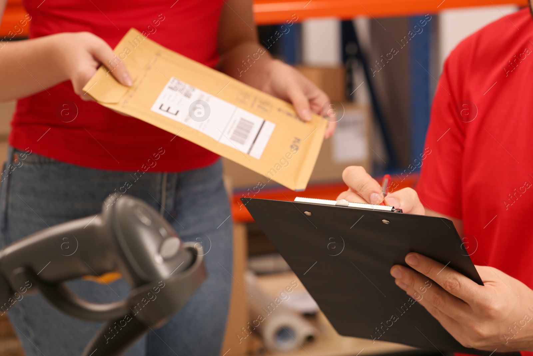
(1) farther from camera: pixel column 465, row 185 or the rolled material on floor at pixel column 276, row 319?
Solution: The rolled material on floor at pixel column 276, row 319.
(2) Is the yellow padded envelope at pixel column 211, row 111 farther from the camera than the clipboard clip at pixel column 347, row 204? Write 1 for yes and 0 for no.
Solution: 1
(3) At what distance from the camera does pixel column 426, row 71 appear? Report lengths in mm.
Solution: 1762mm.
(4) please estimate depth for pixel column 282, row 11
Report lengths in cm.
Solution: 143.5cm.
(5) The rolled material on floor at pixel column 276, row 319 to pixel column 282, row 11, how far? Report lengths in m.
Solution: 0.640m.
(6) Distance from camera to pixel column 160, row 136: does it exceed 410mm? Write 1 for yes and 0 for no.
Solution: 1
